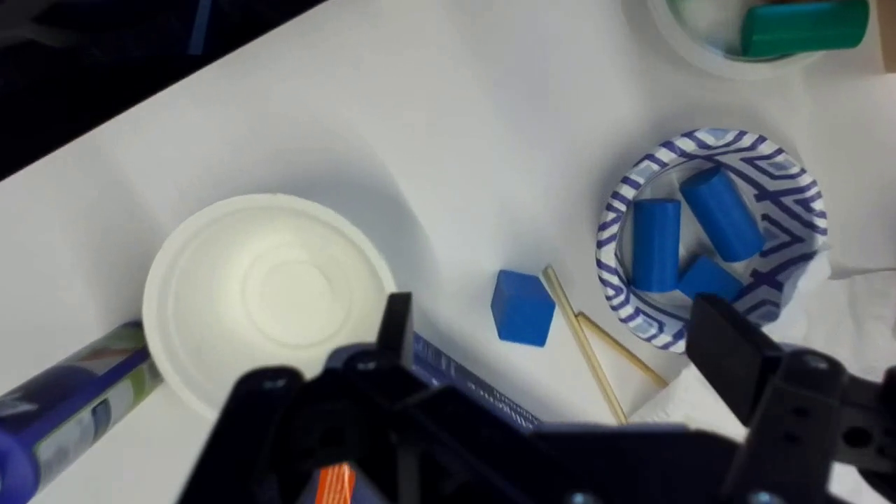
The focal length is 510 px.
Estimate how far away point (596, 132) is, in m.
0.351
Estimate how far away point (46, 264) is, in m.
0.358
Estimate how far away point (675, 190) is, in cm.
36.3
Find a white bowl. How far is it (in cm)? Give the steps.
Pixel: (202, 273)
Endpoints: (148, 342), (369, 240)
Span in the image = √((369 − 148)² + (342 − 240)²) = 243 px
True span ≈ 14.8 cm
Distance from the camera = focal length × true span ÷ span in the image = 510 × 14.8 ÷ 243 = 31.1 cm
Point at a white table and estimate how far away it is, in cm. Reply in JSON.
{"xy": [461, 125], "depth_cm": 34.7}
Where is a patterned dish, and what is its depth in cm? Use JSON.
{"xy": [608, 246], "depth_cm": 33.6}
